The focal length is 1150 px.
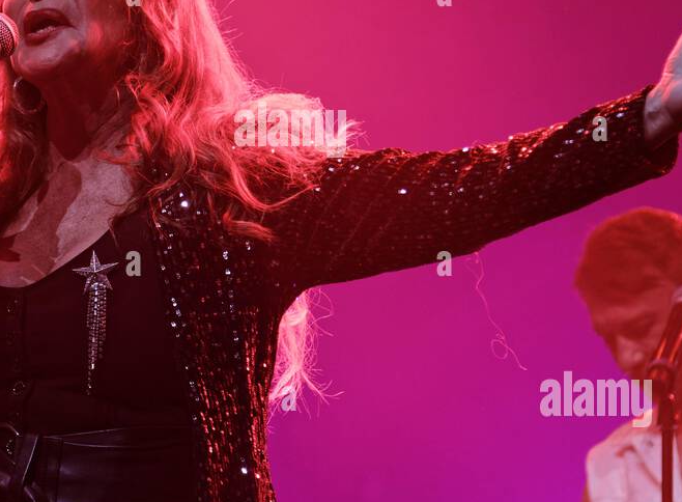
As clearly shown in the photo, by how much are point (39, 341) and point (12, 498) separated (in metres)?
0.19

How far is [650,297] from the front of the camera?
2136 mm

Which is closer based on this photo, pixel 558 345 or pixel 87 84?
pixel 87 84

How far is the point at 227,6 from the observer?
2215mm

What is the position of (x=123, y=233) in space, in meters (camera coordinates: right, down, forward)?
(-0.28, -0.02, 1.49)

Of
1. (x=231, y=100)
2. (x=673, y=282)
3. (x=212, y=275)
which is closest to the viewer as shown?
(x=212, y=275)

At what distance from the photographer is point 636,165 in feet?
4.48

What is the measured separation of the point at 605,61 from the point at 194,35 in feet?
2.83

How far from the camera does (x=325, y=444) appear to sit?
2.20 meters

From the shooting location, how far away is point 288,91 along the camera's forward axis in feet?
7.17

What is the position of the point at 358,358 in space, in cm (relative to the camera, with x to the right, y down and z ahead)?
(3, 20, 221)

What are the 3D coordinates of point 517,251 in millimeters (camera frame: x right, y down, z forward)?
(341, 0, 2250)

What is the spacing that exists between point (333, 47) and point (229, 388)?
968mm

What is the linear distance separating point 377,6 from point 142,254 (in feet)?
3.15

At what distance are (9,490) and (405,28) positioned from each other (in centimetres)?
121

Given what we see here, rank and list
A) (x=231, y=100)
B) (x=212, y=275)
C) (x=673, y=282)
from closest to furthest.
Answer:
(x=212, y=275) → (x=231, y=100) → (x=673, y=282)

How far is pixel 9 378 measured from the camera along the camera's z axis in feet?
4.82

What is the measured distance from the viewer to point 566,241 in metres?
2.25

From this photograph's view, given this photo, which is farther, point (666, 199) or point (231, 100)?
point (666, 199)

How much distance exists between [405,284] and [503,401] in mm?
283

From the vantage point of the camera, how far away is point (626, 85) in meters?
2.22

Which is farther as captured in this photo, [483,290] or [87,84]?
[483,290]

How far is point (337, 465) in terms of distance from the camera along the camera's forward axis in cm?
219
